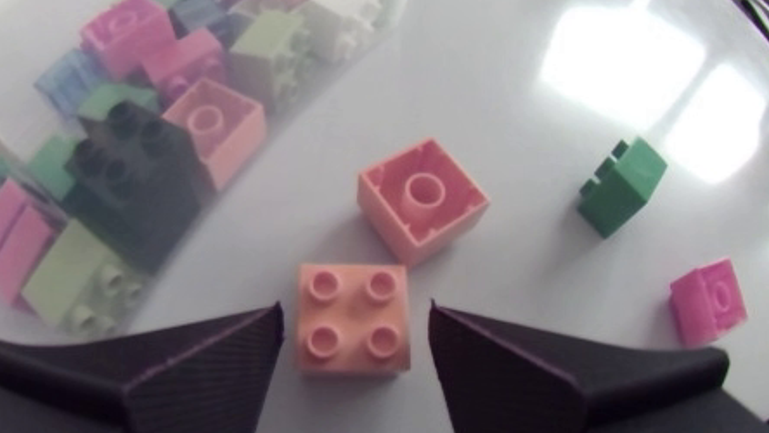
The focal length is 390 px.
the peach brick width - 3.0 centimetres.
